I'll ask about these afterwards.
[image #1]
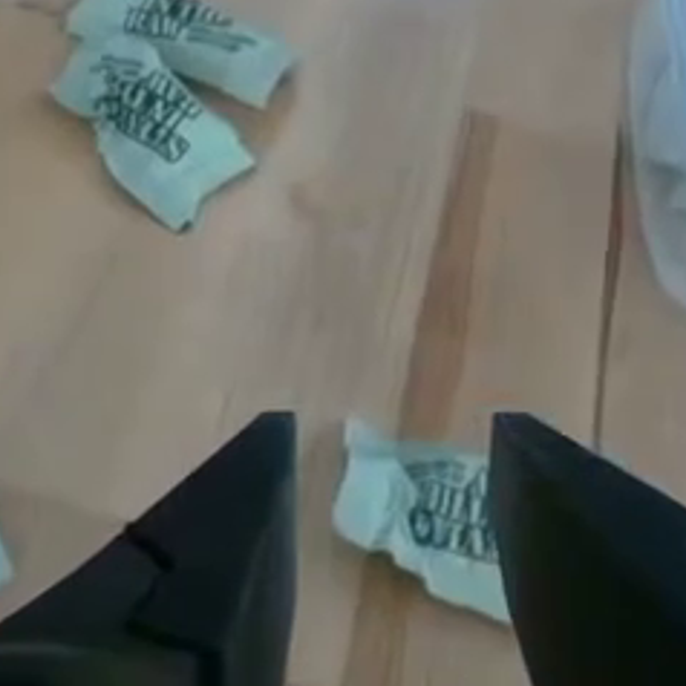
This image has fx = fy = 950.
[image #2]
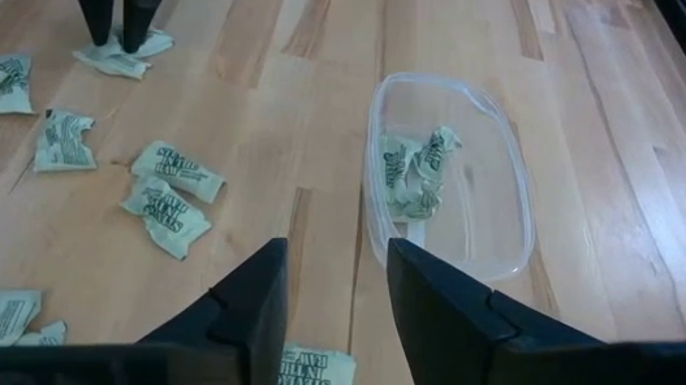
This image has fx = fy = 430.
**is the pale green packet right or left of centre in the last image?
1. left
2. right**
1. left

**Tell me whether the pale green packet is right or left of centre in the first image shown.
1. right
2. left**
2. left

